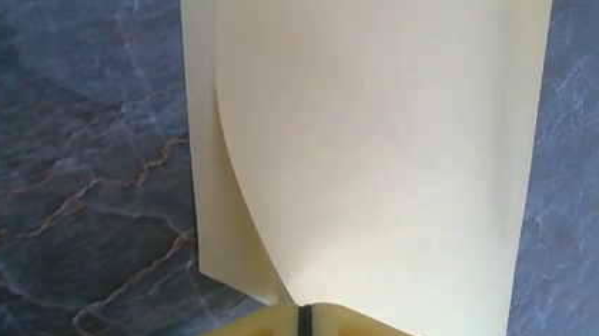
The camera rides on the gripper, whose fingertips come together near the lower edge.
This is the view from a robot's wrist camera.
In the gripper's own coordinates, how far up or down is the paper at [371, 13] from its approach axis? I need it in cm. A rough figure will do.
Shift 5 cm up.
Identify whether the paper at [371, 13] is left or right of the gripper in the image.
From what I can see, right.
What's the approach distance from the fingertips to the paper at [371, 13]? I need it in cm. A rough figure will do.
About 3 cm, forward only.
